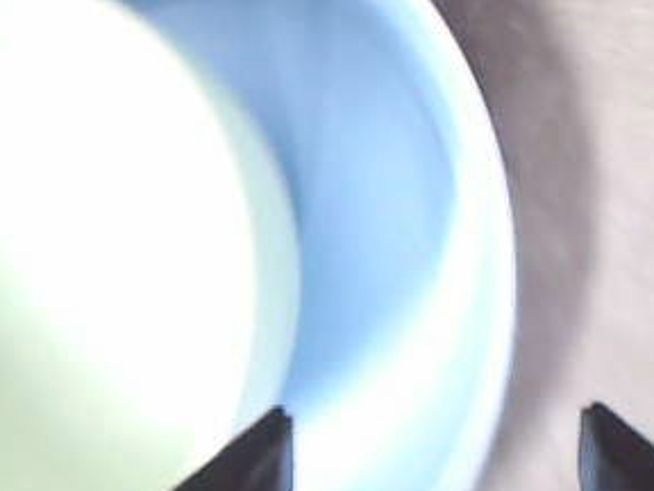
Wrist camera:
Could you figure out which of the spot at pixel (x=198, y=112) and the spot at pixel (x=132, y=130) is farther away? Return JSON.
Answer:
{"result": "spot at pixel (x=132, y=130)"}
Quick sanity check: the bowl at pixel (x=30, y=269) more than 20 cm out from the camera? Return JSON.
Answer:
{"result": true}
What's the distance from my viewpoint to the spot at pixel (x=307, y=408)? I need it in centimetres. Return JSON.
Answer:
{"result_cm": 25.4}
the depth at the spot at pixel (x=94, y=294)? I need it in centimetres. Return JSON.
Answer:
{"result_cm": 27.4}
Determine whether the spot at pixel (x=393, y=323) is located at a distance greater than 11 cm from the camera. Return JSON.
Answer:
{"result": true}
